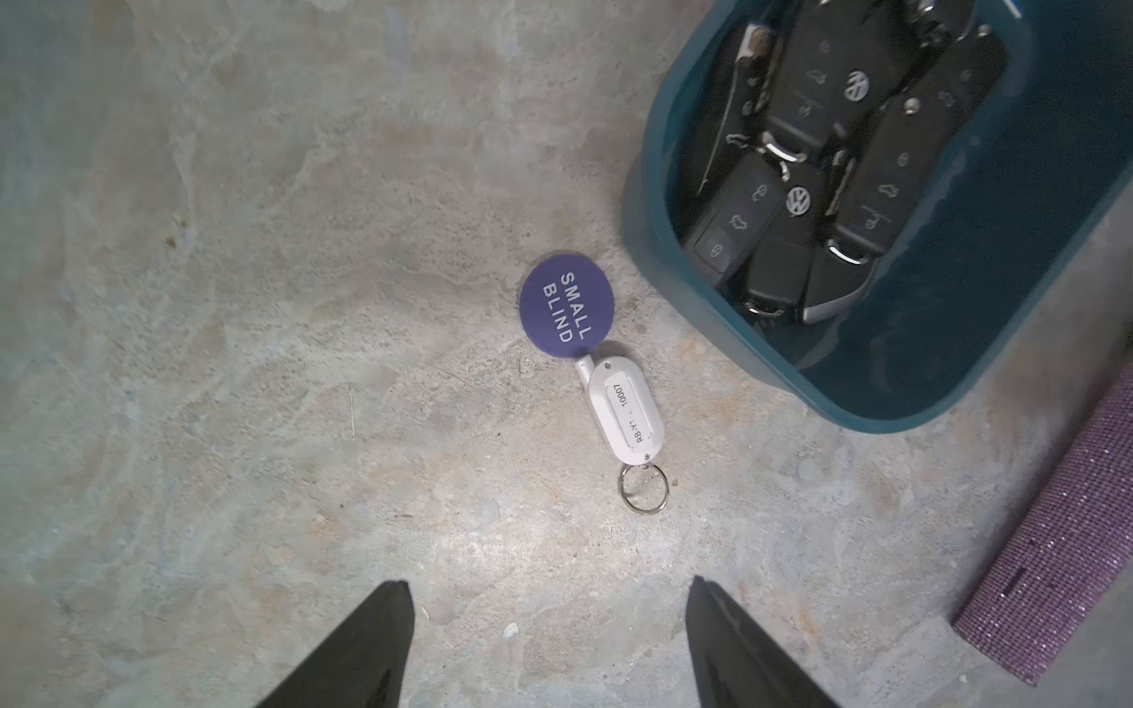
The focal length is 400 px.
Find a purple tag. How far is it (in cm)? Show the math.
Pixel: (564, 296)
Endpoints: (519, 306), (614, 306)
Span in the image = 614 − 519 = 95 px
Actual span ≈ 4.6 cm
Depth = focal length × actual span / span in the image = 400 × 4.6 / 95 = 19.4 cm
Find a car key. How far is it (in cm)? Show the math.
Pixel: (930, 111)
Endpoints: (880, 119), (937, 156)
Span in the image = √((937 − 880)² + (156 − 119)²) = 68 px
Actual span ≈ 3.1 cm
Depth = focal length × actual span / span in the image = 400 × 3.1 / 68 = 18.2 cm
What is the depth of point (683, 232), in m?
0.170
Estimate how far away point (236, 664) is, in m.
0.194
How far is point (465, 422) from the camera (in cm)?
19.3
